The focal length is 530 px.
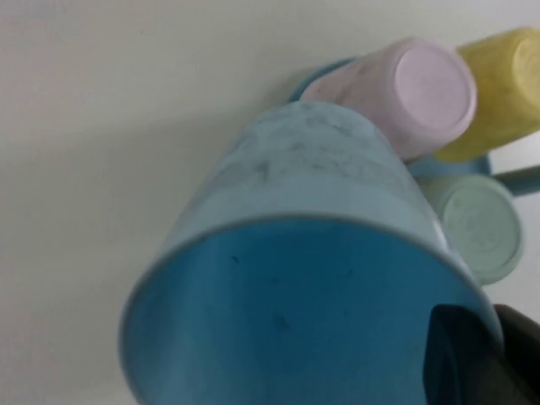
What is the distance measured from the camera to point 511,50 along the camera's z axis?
0.290 meters

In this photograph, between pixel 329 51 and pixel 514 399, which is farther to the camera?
pixel 329 51

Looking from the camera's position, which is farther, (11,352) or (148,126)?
(148,126)

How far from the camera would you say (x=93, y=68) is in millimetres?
376

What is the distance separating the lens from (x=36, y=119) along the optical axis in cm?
35.9

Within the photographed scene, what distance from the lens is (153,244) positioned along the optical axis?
1.202ft

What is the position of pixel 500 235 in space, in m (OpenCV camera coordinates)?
(0.115, 0.016, 0.267)

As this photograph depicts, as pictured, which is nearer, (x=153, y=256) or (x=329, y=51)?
(x=153, y=256)

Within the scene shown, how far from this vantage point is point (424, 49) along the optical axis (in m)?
0.266

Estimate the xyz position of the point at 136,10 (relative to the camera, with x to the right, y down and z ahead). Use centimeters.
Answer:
(-9.8, -14.0, 39.3)

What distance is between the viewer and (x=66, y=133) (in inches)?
14.29

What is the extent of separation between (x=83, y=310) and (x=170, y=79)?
0.174 meters

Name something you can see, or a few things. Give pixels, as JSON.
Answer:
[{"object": "cup", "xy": [313, 196]}]

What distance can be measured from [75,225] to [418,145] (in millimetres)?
225

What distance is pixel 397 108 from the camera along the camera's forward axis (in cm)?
26.7

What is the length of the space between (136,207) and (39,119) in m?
0.086

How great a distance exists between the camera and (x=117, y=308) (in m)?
0.353
